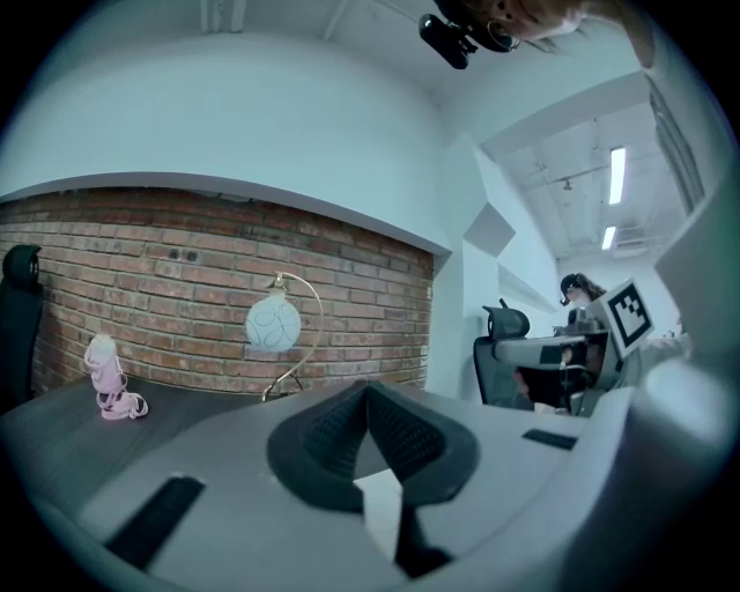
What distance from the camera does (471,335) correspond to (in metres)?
0.759

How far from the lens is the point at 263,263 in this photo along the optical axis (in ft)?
1.761

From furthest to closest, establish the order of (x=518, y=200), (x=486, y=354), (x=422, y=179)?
1. (x=518, y=200)
2. (x=422, y=179)
3. (x=486, y=354)

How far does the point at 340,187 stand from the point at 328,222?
155mm

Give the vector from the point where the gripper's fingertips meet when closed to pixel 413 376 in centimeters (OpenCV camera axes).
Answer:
(21.3, 35.8, 71.4)

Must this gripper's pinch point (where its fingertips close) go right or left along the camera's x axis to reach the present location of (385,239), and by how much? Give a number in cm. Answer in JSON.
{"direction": "right", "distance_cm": 6.6}

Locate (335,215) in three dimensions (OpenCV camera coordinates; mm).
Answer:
(-124, -293, 597)

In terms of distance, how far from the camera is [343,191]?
0.548 meters

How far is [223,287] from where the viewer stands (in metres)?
0.469

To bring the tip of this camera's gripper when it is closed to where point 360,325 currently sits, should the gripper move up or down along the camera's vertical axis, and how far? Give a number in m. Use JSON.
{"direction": "down", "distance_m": 0.069}

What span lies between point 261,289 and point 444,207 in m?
0.934

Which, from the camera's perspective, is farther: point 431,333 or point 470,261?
point 431,333

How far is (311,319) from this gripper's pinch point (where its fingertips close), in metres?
0.545

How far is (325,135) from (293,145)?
14.6cm

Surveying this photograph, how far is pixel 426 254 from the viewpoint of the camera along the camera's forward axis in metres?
0.918

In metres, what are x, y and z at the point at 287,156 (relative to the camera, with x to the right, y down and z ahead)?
(-0.272, -0.459, 0.453)

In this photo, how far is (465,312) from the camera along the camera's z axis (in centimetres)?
74.9

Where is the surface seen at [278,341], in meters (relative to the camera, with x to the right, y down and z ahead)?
(-0.199, 0.101, 0.347)

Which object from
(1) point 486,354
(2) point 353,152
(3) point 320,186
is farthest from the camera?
(1) point 486,354

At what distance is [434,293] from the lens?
90.4 cm

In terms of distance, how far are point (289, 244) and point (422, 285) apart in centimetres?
65.6

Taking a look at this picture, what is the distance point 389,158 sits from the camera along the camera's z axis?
0.663 meters

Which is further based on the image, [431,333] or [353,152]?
[431,333]

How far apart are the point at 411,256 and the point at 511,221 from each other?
26.02 inches

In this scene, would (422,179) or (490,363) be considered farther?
(422,179)

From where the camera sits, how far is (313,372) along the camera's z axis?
23.44 inches

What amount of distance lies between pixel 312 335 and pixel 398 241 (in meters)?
0.585
